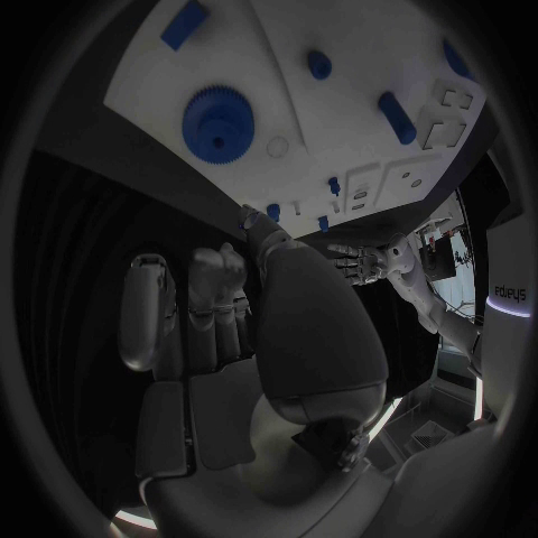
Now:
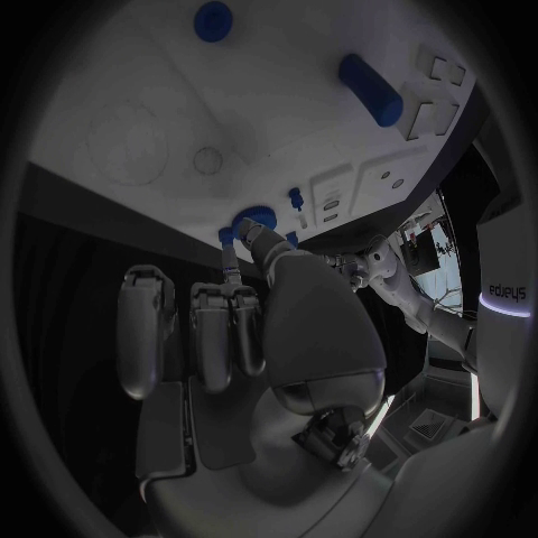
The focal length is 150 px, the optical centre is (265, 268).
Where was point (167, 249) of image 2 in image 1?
[217, 218]
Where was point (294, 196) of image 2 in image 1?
[333, 184]
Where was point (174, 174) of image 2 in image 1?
[249, 152]
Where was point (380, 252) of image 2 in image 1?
[399, 248]
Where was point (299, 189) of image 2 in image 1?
[337, 179]
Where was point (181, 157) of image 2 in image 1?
[258, 140]
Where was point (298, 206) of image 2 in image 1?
[336, 192]
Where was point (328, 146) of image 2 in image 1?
[364, 148]
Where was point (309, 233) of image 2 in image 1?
[339, 219]
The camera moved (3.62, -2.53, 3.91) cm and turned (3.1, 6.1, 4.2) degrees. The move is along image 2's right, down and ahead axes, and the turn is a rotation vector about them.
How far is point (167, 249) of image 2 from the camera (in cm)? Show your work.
Same point in image 1: (217, 218)
Lens distortion: too large to triangulate
Estimated depth ≈ 19.8 cm
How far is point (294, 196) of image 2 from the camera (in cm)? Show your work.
Same point in image 1: (333, 184)
Lens distortion: too large to triangulate
Estimated depth ≈ 16.1 cm
